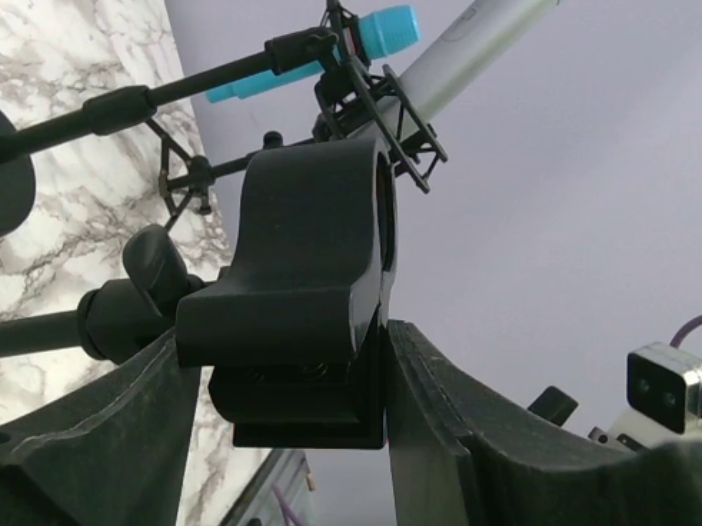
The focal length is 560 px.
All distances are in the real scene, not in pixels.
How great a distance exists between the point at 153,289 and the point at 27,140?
0.937 ft

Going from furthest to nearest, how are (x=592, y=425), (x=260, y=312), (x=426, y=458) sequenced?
1. (x=592, y=425)
2. (x=260, y=312)
3. (x=426, y=458)

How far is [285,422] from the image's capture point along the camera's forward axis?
0.135 meters

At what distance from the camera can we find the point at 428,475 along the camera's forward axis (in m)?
0.093

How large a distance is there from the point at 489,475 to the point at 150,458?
65mm

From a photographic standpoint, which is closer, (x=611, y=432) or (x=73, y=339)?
(x=73, y=339)

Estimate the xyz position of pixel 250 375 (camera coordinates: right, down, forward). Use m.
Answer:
(-0.023, 0.026, 0.126)

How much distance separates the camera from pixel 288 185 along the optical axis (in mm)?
150

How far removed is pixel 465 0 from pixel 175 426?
764mm

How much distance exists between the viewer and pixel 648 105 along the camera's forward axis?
2.365 feet

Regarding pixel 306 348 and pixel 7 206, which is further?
pixel 7 206

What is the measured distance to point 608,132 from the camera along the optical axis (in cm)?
73.3

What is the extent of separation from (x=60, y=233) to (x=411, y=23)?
37.9 cm

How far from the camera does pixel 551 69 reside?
737 millimetres

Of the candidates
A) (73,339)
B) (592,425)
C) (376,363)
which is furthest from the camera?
(592,425)

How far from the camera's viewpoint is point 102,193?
52.6cm

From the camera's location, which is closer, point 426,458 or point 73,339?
point 426,458

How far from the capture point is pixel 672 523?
1.50 inches

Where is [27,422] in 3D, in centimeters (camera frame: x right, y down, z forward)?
(-4.8, 2.4, 8.0)

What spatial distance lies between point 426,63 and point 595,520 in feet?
1.039

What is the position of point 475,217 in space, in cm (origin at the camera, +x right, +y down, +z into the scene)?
(16.8, -6.1, 77.4)

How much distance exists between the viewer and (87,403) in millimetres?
88

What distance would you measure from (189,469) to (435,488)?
53.6cm
